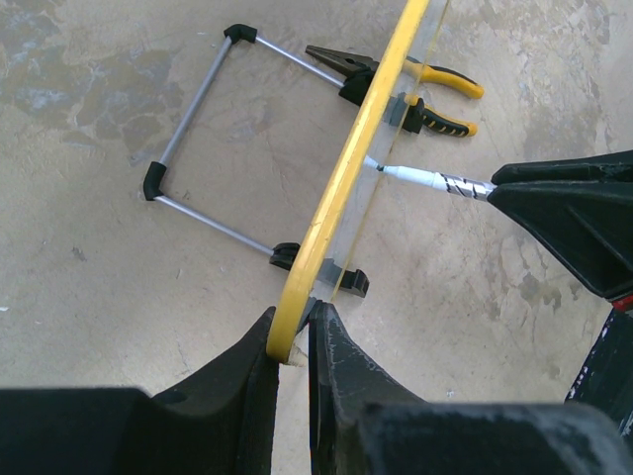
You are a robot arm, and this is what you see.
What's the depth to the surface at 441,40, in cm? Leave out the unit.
39.2
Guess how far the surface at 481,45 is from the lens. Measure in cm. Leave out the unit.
40.6
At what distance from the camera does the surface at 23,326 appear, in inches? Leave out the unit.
10.2
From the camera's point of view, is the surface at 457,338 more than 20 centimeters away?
Yes.
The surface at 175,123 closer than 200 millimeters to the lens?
No.
